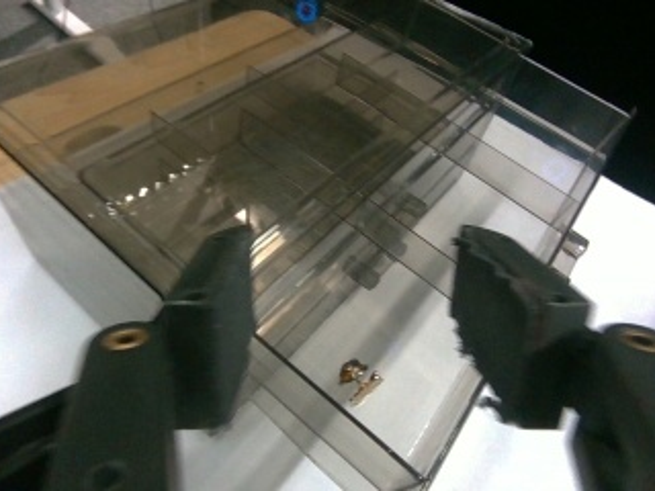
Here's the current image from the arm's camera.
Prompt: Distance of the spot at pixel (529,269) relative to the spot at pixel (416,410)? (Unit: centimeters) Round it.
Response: Somewhere around 15 centimeters.

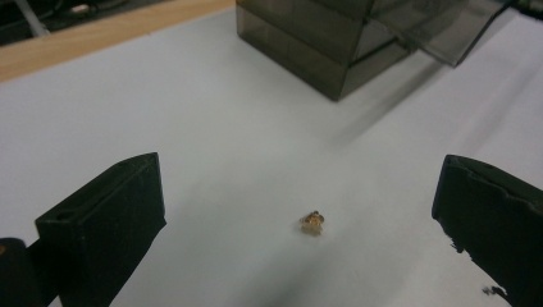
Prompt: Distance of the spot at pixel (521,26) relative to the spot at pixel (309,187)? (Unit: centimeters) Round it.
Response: Somewhere around 38 centimeters.

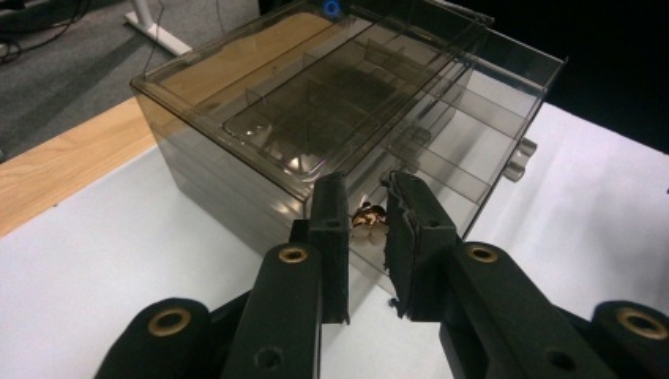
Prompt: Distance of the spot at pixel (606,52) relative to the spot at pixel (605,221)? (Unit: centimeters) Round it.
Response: Somewhere around 38 centimeters.

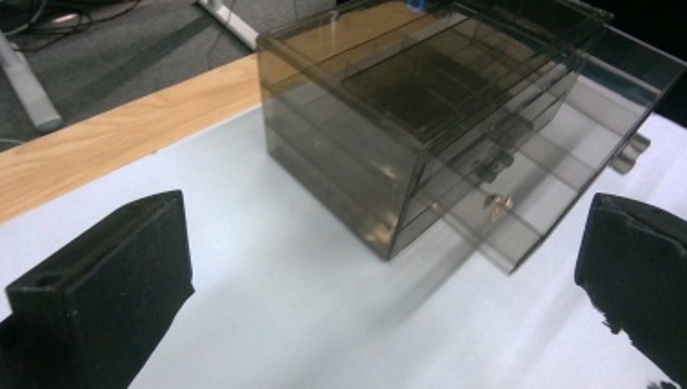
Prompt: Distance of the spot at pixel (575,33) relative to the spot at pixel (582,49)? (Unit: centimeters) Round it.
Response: Somewhere around 2 centimeters.

